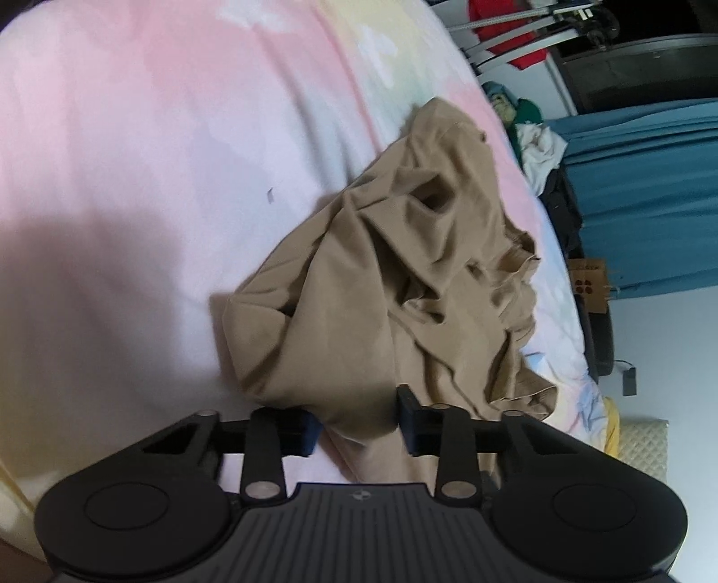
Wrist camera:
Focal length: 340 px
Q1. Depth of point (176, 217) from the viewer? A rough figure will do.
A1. about 15 cm

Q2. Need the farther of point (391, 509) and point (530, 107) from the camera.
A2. point (530, 107)

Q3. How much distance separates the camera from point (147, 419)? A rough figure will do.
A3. about 13 cm

